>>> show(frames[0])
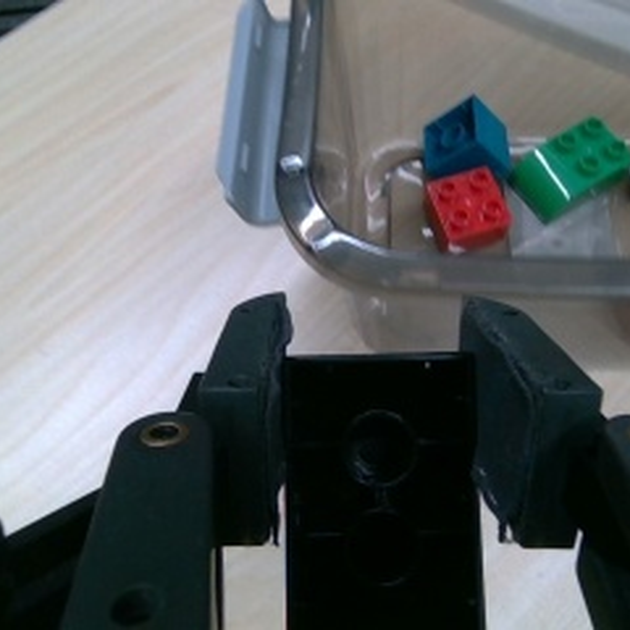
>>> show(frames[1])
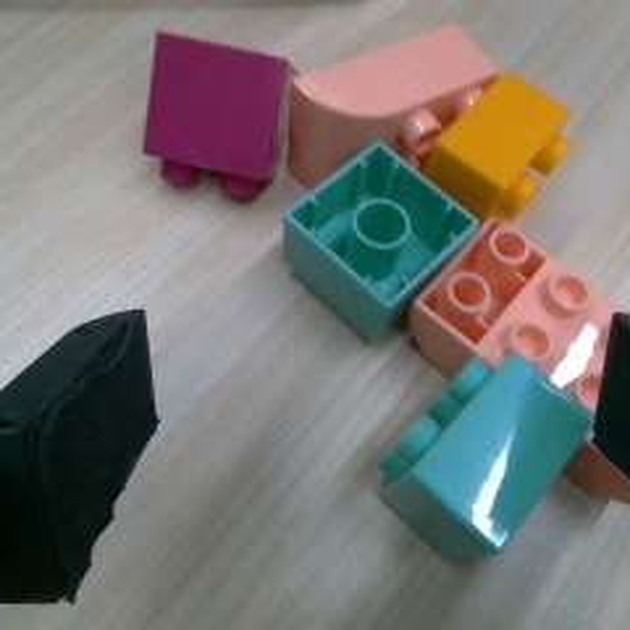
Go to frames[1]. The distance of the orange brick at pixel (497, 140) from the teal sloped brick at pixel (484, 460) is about 7.2 cm.
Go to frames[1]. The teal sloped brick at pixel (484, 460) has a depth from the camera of 10.3 cm.
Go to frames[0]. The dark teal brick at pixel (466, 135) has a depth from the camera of 28.0 cm.
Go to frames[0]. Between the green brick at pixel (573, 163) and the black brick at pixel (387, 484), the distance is 23.4 cm.
